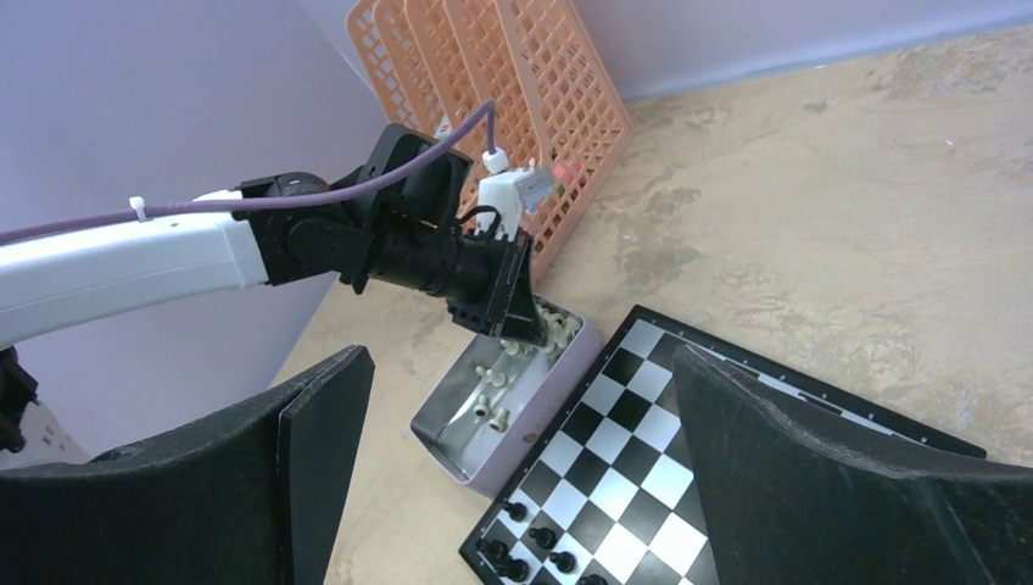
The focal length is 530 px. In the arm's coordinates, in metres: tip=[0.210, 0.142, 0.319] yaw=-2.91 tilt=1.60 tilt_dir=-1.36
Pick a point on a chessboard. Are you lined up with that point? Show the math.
Chessboard: pixel (593, 521)
Going straight down, the gripper lands at: (764, 581)
Gap right in the picture ~ -0.114 m
Gap up in the picture ~ 0.055 m
Picture right, in the arm's axes = (cos(yaw), sin(yaw)) = (cos(-2.91), sin(-2.91)) = (-0.973, -0.230)
Picture up, in the arm's axes = (-sin(yaw), cos(yaw)) = (0.230, -0.973)
Move = gap right * picture right + gap up * picture up = -0.114 * (-0.973, -0.230) + 0.055 * (0.230, -0.973) = (0.124, -0.027) m
Target = tip + move = (0.210, 0.142) + (0.124, -0.027) = (0.334, 0.115) m
Distance to move = sqrt(0.124**2 + (-0.027)**2) = 0.127 m
Lined up (within 0.02 m)? 0.127 >= 0.02, so no
